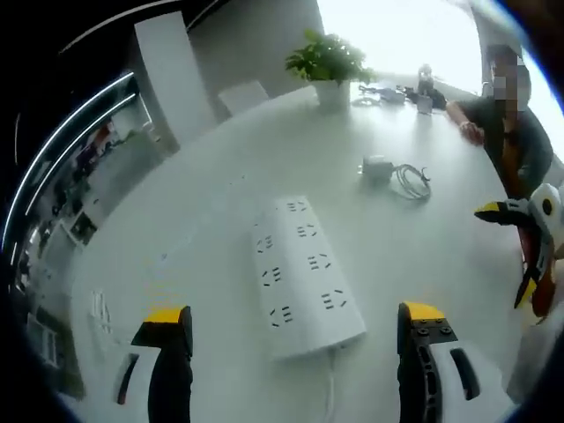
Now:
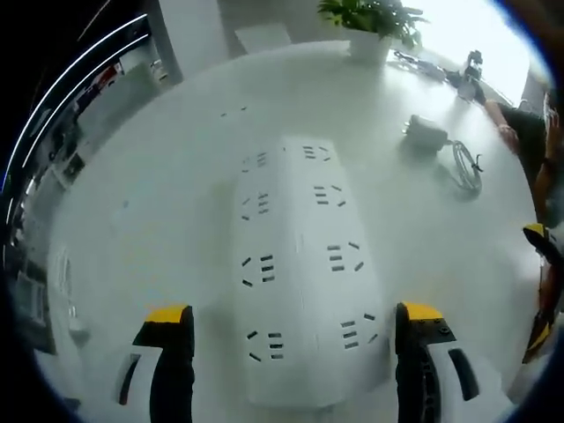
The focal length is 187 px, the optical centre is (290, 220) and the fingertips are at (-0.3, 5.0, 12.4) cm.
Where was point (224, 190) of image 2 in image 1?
[241, 244]
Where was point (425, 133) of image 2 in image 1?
[374, 169]
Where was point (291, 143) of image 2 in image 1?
[280, 203]
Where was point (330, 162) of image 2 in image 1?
[306, 211]
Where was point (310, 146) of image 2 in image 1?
[292, 203]
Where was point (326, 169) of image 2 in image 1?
[304, 217]
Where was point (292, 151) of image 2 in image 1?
[280, 208]
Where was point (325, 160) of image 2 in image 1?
[302, 210]
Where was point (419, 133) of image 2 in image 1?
[370, 171]
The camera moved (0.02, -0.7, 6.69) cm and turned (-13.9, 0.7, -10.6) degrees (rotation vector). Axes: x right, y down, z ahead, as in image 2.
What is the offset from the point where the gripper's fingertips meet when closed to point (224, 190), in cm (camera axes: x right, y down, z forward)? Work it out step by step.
In image 1: (241, 244)
Lens distortion: too large to triangulate
Depth ≈ 17.6 cm
Right of the camera ≈ -6.5 cm
Down from the camera ≈ -3.0 cm
From the fingertips = (right, down, depth) − fingertips = (-6.5, -3.0, 17.6) − (-0.3, 5.0, 12.4) = (-6.2, -8.0, 5.2) cm
Between the fingers? no
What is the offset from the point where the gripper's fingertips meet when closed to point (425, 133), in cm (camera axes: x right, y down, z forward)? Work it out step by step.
In image 1: (374, 169)
Lens distortion: too large to triangulate
Depth ≈ 18.1 cm
Right of the camera ≈ 18.2 cm
Down from the camera ≈ -11.7 cm
From the fingertips = (right, down, depth) − fingertips = (18.2, -11.7, 18.1) − (-0.3, 5.0, 12.4) = (18.5, -16.7, 5.7) cm
Between the fingers? no
